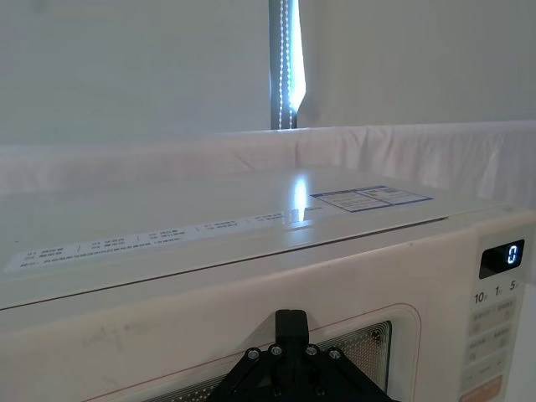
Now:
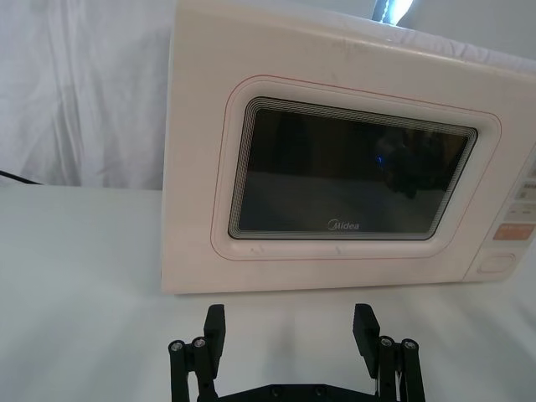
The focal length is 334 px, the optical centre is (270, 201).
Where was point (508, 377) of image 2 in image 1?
out of view
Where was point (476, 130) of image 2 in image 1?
[386, 322]
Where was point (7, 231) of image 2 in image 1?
out of view
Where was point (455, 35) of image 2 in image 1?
[358, 106]
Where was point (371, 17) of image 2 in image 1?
[268, 109]
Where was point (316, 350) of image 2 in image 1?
out of view
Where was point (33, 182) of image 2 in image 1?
out of view
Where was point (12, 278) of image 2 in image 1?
out of view
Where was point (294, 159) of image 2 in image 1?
out of view
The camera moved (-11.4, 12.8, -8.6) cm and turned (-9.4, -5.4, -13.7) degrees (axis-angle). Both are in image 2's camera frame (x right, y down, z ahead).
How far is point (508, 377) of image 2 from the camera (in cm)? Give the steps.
Same point in image 1: out of view, so can't triangulate
Estimated depth ~ 29.8 cm
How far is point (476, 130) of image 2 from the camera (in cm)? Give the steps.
Same point in image 1: (386, 322)
Lens distortion: small
With the camera's turn undone = (386, 322) rotated by (9.4, 5.4, 13.7) degrees = (390, 293)
Parallax in y = 293 - 130 = 163 px
Pixels from centre = 293 - 201 = 92 px
Depth = (focal length * move down - pixels from centre * move ahead) / parallax = (334 * 12.8 - 92 * (-8.6)) / 163 = (4275.2 - (-791.2)) / 163 = 5066.4 / 163 = 31.1 cm
